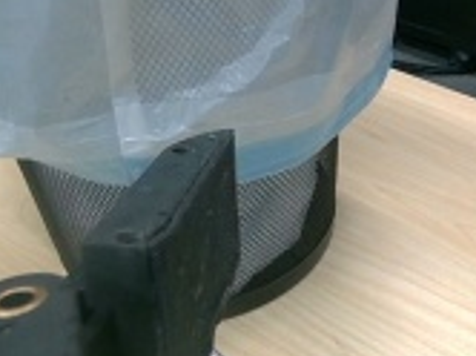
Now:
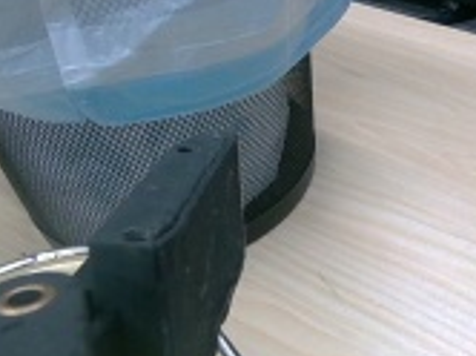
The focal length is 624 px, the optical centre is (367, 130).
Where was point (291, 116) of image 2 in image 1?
[317, 183]
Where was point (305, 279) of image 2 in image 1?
[321, 342]
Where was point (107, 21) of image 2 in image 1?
[167, 99]
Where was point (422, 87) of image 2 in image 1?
[439, 155]
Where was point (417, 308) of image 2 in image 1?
out of view
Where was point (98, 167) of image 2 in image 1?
hidden
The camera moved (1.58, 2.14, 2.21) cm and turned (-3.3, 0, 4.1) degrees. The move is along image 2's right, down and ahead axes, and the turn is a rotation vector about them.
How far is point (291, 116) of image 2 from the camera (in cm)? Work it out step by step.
Match in image 1: (317, 183)
Lens distortion: small
Without the rotation = (317, 183) rotated by (3.3, 0, -4.1) degrees = (320, 150)
Parallax in y = 150 − 116 = 34 px
Pixels from centre = 150 − 130 = 20 px
Depth = (focal length × move down − pixels from centre × move ahead) ÷ parallax = (624 × 2.14 − 20 × 2.21) ÷ 34 = (1335.36 − 44.2) ÷ 34 = 1291.16 ÷ 34 = 38.0 cm
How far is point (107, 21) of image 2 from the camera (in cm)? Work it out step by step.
Match in image 1: (167, 99)
Lens distortion: small
Without the rotation = (167, 99) rotated by (3.3, 0, -4.1) degrees = (163, 77)
Parallax in x = 163 − 107 = 56 px
Pixels from centre = 163 − 367 = -204 px
Depth = (focal length × move right − pixels from centre × move ahead) ÷ parallax = (624 × 1.58 − (-204) × 2.21) ÷ 56 = (985.92 − (-450.84)) ÷ 56 = 1436.76 ÷ 56 = 25.7 cm
